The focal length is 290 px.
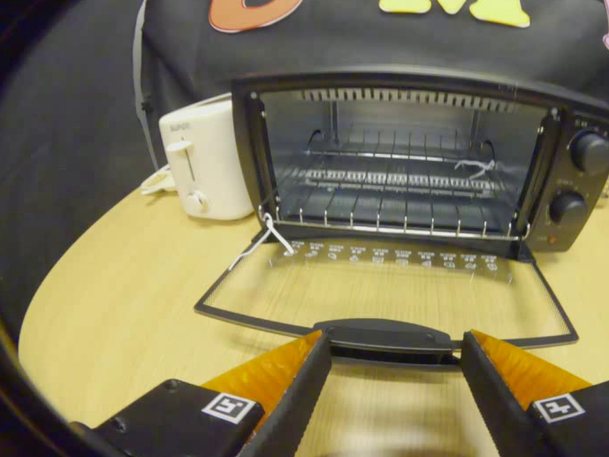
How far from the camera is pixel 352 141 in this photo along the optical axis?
1.372ft

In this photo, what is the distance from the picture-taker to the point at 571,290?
0.180m

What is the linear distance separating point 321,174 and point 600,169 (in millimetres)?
288

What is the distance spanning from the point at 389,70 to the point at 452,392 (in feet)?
0.851

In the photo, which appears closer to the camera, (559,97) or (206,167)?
(559,97)

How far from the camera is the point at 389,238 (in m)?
0.245

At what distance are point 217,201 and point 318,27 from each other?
0.506m

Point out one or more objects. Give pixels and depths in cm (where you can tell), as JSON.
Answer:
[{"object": "white pop-up toaster", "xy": [207, 163], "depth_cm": 30.5}, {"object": "black toaster oven", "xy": [577, 176], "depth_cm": 15.5}, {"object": "wire rack", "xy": [392, 210]}, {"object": "round table", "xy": [117, 300]}]

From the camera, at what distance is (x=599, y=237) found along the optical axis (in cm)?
22.4

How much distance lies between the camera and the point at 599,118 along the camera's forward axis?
0.118 meters

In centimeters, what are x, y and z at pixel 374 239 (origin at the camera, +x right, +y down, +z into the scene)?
(6.2, 1.1, 25.2)

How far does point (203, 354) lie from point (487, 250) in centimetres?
26.4

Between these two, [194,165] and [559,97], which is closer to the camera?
[559,97]

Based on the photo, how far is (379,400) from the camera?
15.3 centimetres

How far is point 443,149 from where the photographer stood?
0.369 meters

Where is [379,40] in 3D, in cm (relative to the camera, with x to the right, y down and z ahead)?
(11.7, -46.0, 47.8)

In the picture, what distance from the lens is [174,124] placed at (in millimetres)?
291

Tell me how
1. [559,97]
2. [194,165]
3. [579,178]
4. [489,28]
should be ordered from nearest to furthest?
[559,97], [579,178], [194,165], [489,28]
